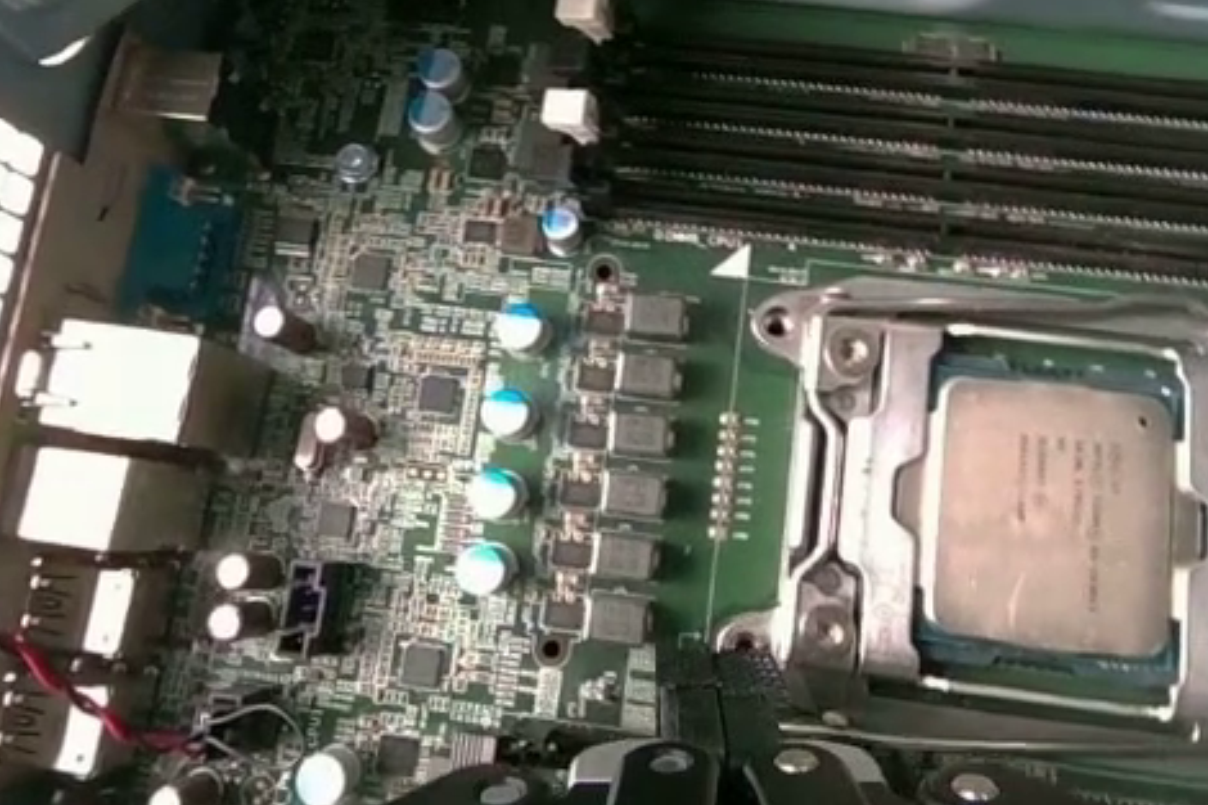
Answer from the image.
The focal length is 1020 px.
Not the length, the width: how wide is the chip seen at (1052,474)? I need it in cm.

Approximately 4.0 cm.

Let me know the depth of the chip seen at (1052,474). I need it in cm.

Approximately 16.6 cm.

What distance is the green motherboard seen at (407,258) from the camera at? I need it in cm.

Approximately 18.8 cm.

